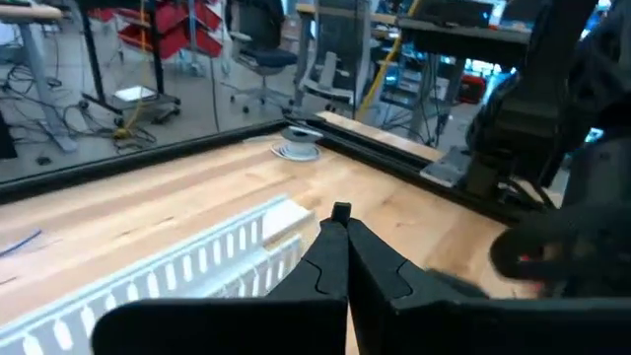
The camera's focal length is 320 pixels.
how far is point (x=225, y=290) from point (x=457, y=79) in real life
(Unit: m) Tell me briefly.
About 2.870 m.
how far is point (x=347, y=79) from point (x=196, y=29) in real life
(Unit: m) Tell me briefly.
About 2.642 m.
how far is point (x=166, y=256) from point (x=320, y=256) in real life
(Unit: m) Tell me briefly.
About 0.203 m.
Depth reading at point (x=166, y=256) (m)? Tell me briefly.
Maybe 0.239 m.
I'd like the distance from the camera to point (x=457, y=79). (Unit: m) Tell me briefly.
Depth: 2.648 m.
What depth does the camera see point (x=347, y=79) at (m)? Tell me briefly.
It's about 2.331 m away.
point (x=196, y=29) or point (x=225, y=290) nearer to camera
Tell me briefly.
Point (x=225, y=290) is nearer the lens.
